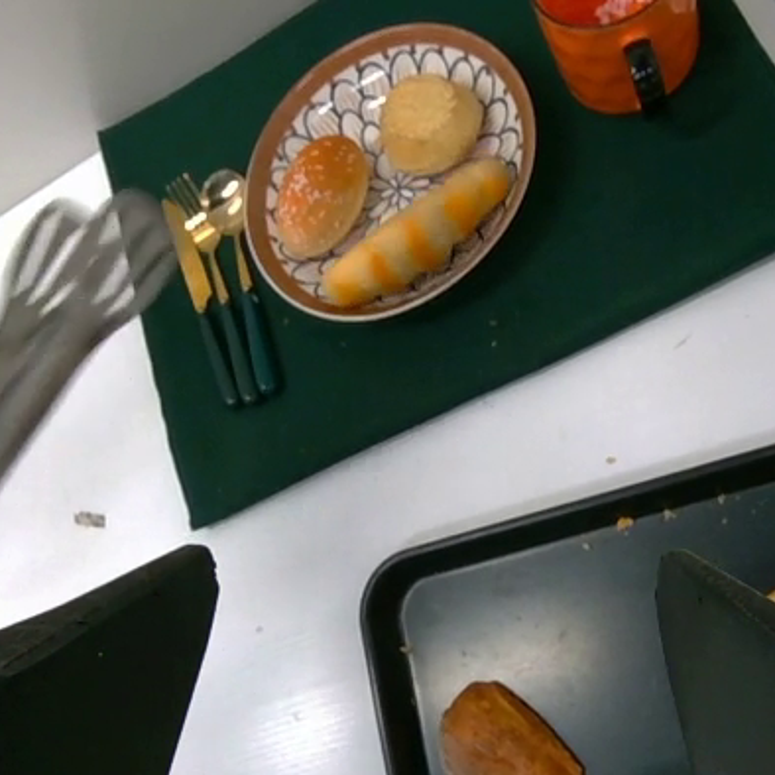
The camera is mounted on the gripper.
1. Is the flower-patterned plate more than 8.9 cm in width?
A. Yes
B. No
A.
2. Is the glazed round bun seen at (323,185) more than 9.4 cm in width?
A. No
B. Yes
A.
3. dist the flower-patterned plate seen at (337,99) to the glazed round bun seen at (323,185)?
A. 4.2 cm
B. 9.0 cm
B.
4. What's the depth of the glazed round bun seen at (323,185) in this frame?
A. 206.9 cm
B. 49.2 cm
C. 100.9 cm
B.
